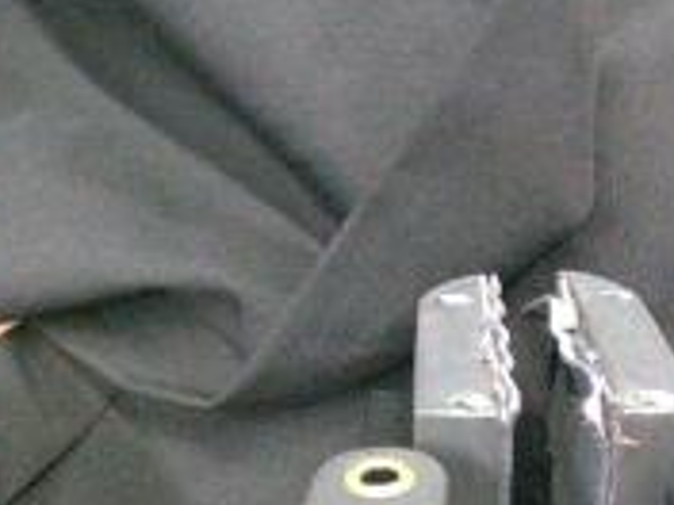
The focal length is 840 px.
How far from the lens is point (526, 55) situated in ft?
0.463

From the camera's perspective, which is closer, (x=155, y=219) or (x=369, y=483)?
(x=369, y=483)

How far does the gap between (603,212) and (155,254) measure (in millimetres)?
85

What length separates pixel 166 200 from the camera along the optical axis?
0.177 metres

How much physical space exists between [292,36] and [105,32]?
46 mm

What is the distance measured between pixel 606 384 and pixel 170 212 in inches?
4.54

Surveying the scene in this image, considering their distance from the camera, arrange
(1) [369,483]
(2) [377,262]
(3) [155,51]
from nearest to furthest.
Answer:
(1) [369,483]
(2) [377,262]
(3) [155,51]

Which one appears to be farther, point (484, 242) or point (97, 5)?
point (97, 5)

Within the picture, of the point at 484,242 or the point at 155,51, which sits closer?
the point at 484,242

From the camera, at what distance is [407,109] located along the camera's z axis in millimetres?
168

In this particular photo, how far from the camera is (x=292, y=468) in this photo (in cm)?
12.9

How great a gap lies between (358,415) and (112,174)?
78mm

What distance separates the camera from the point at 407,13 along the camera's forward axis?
0.180 metres

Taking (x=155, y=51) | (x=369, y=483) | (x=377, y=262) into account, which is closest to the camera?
(x=369, y=483)

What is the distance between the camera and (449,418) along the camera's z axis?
0.077m

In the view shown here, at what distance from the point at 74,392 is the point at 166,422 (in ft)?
0.063

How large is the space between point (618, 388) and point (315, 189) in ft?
0.324

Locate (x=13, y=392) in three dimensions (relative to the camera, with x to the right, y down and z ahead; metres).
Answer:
(-0.054, 0.024, 0.149)

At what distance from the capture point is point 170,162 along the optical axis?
0.596 feet

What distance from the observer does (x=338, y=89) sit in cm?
17.1

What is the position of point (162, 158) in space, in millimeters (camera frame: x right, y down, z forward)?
(-36, -19, 182)

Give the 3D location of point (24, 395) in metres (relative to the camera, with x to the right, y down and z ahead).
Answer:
(-0.052, 0.024, 0.148)

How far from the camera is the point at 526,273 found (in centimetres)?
14.4
